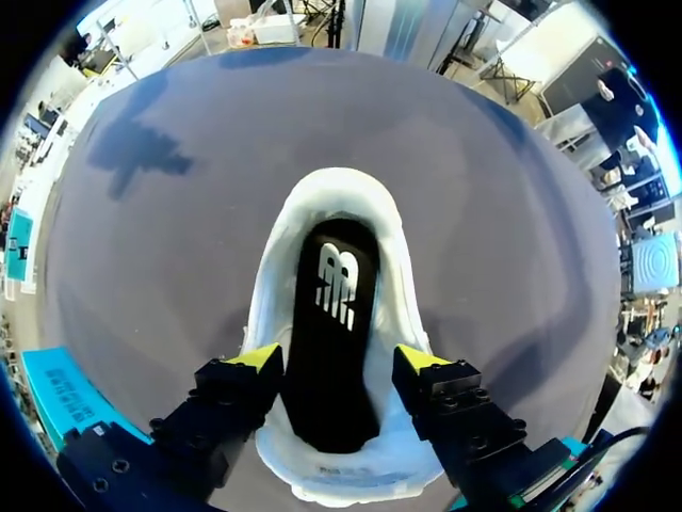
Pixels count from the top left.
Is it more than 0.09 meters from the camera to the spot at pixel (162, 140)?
yep
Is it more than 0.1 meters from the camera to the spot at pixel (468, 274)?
yep
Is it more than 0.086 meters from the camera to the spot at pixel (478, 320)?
yep
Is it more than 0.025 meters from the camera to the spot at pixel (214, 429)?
yep
